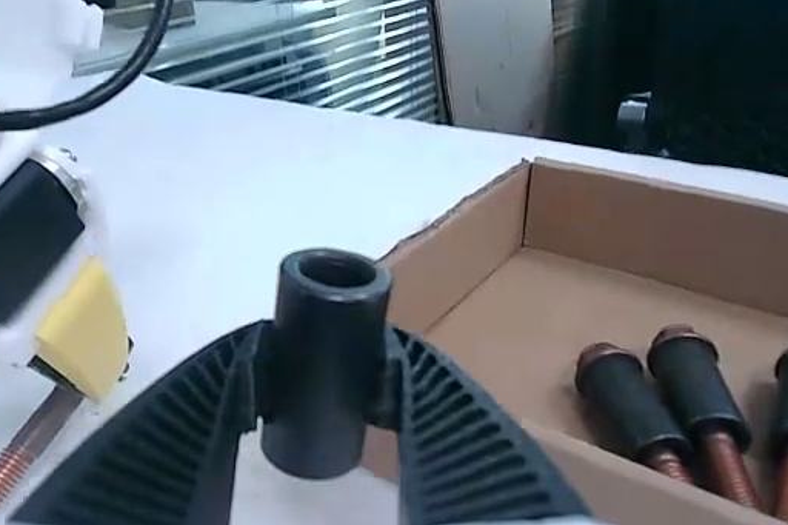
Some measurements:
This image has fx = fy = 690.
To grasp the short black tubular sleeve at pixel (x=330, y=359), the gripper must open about 0.7 inches.
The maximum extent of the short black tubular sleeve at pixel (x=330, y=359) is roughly 1.6 inches.
